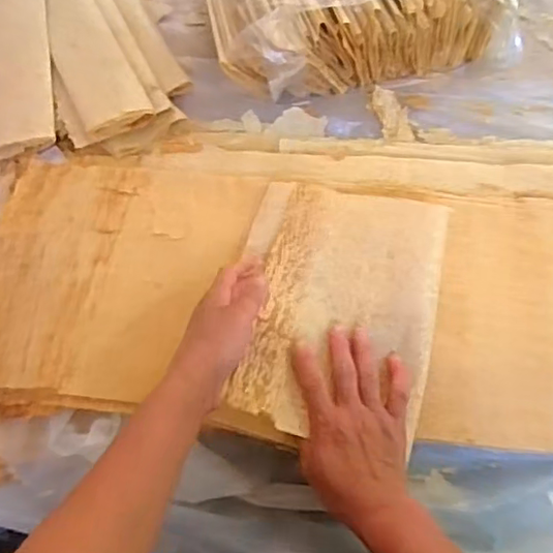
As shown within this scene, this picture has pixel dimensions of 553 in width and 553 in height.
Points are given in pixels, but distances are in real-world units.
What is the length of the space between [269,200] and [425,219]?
169 millimetres

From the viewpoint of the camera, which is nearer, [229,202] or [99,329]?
[99,329]

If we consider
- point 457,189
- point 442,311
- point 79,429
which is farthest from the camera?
point 457,189

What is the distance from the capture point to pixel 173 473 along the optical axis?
46.0 centimetres

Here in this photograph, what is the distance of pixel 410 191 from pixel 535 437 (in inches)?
11.14

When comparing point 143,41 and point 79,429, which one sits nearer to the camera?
point 79,429

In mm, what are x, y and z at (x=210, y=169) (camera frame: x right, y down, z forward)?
(-77, -126, 708)

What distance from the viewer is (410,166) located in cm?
71.2

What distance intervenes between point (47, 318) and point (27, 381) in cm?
6.1

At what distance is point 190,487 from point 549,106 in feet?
2.113

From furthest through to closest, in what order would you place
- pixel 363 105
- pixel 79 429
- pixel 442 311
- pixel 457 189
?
pixel 363 105 > pixel 457 189 > pixel 442 311 > pixel 79 429

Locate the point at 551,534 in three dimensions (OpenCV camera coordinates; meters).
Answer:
(0.250, 0.233, 0.564)

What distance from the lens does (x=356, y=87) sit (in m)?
0.804

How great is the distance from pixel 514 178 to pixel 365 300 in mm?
257

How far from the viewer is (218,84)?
2.585 ft

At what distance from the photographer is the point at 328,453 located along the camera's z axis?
52.5 cm

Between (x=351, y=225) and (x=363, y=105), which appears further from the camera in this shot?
(x=363, y=105)

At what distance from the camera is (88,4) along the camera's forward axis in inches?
31.46

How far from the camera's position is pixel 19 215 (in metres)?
0.647

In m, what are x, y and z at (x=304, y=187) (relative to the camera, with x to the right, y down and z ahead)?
(0.030, -0.097, 0.654)

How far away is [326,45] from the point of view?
733 millimetres

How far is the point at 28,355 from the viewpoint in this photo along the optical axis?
0.594m

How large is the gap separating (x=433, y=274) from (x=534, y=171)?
0.231m
